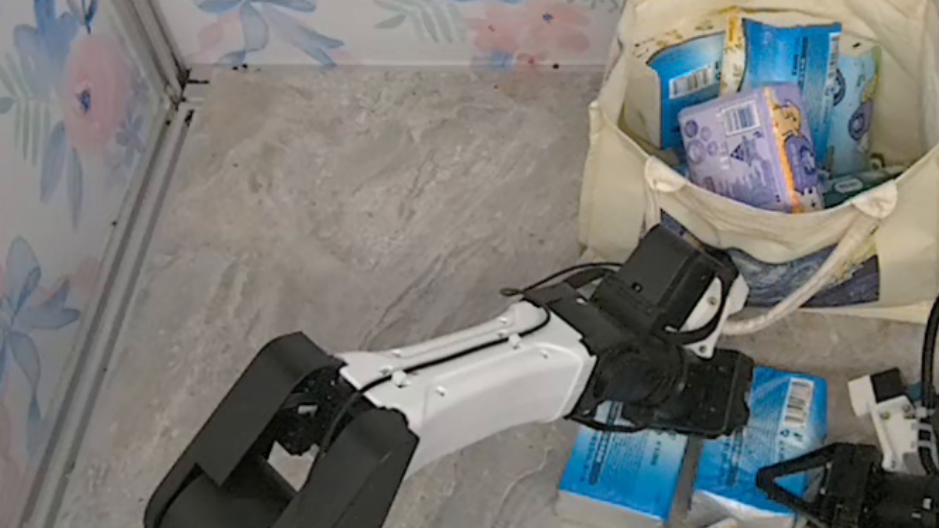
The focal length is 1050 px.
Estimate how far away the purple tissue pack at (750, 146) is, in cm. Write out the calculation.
Physical size ≈ 12.3 cm
Edge pixels: (677, 146), (823, 146)
Size in pixels = 823 - 677 = 146 px
Depth = focal length × physical size / size in pixels = 1050 × 12.3 / 146 = 88.5 cm
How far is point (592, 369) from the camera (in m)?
0.66
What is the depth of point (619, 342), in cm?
67.5
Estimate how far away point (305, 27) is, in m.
1.23
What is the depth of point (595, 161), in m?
0.89
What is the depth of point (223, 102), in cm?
121.8
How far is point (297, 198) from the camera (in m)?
1.12
